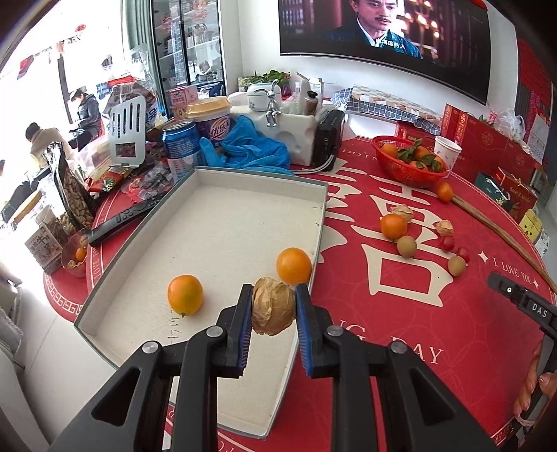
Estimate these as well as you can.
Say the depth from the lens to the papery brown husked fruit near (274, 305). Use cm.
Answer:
It's about 10 cm away.
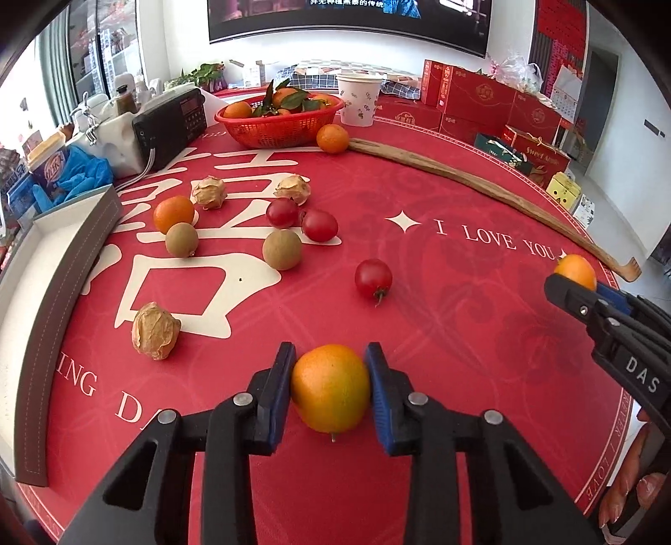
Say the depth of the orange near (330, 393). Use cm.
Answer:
It's about 9 cm away.
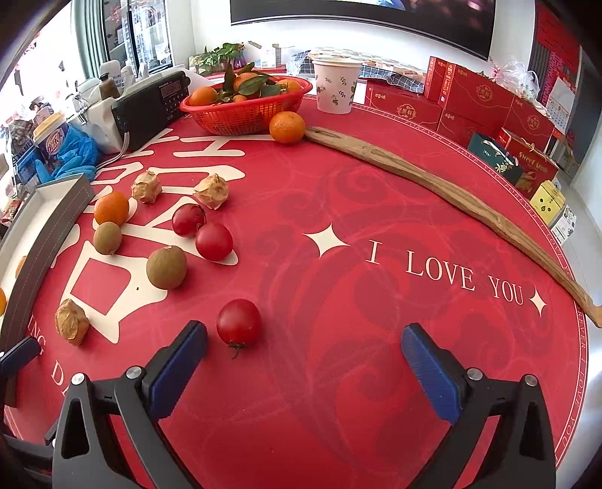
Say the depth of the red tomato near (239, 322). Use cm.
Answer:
It's about 10 cm away.
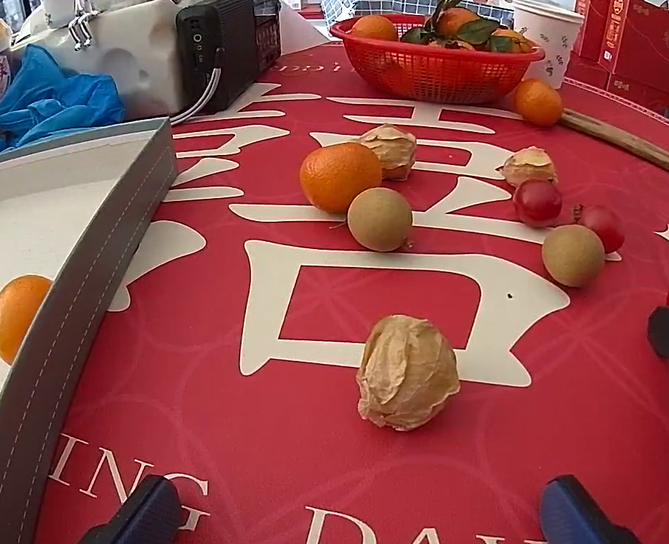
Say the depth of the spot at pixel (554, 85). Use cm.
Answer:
It's about 37 cm away.
